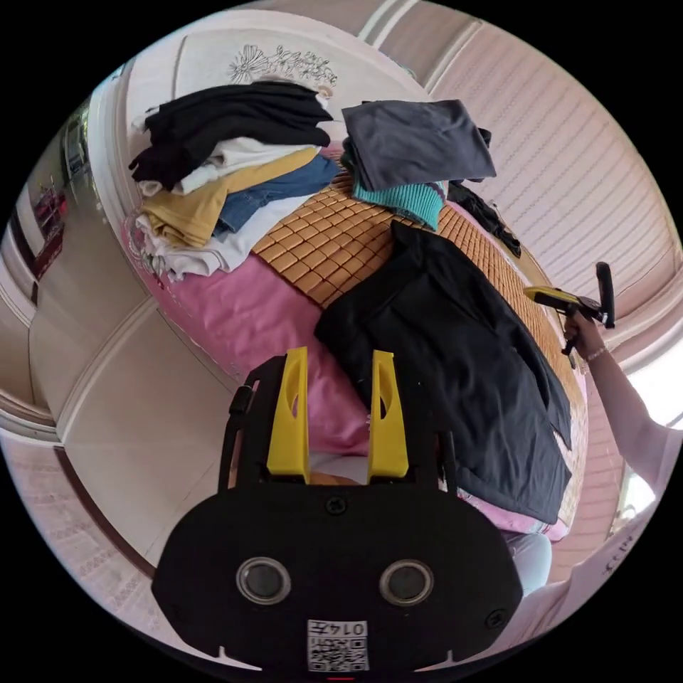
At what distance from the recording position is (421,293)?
0.319 m

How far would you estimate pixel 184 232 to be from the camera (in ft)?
0.623

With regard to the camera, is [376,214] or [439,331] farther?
[376,214]

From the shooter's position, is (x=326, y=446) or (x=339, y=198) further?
(x=339, y=198)

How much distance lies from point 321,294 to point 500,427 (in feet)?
1.242

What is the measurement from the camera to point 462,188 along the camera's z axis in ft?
2.479

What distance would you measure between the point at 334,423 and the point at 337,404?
0.082ft

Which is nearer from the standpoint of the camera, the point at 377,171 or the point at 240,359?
the point at 240,359

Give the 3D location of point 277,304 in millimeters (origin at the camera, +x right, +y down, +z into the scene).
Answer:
(-89, -59, 254)

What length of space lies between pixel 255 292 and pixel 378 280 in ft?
0.602

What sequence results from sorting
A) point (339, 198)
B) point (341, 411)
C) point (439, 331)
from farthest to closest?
point (339, 198) → point (439, 331) → point (341, 411)

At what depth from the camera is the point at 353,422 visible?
232 millimetres

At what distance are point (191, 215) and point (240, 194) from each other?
7.9 centimetres

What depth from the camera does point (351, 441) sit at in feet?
0.764

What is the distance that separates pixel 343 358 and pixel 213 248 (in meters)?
0.234

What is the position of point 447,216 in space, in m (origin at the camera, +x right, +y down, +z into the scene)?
(0.399, -0.506, 0.608)

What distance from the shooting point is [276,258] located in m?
0.275

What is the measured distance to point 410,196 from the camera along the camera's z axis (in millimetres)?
398

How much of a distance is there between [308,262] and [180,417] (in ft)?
2.503

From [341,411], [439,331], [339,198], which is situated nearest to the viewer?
[341,411]

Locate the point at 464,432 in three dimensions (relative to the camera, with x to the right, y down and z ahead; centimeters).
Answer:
(18.0, 12.6, 25.0)

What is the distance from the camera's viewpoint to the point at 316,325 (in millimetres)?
253

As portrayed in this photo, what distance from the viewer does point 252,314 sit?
0.798 ft
